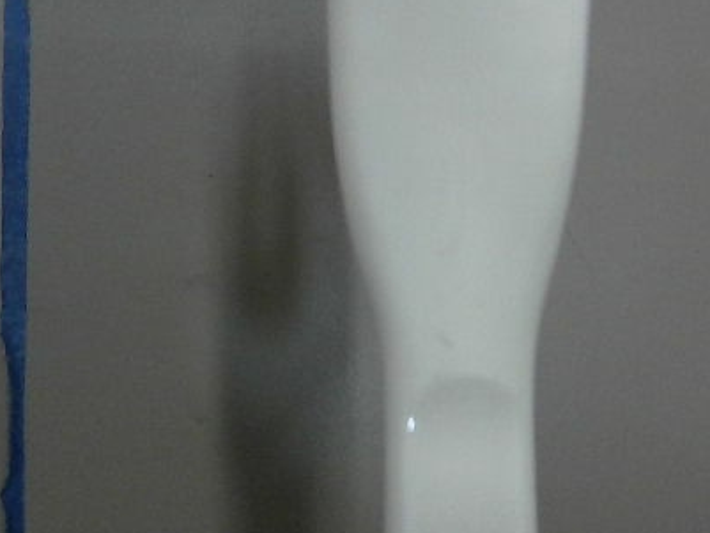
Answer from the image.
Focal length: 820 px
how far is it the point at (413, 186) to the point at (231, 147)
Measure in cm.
My estimate is 19.8 cm.
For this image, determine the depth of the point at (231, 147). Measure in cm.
I'd estimate 32.0 cm.
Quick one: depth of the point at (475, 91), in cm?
Depth: 12.9 cm.
